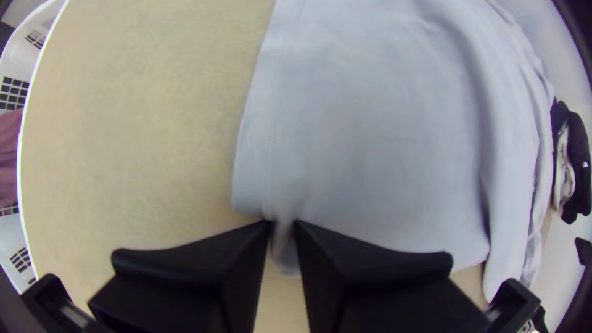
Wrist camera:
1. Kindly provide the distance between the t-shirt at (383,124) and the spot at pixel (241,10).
11.7 cm
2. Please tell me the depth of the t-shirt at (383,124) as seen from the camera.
12.0 cm
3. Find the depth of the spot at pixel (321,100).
11.7 cm
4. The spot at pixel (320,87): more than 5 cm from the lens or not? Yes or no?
yes
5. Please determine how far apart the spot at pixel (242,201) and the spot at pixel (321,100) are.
7.3 cm
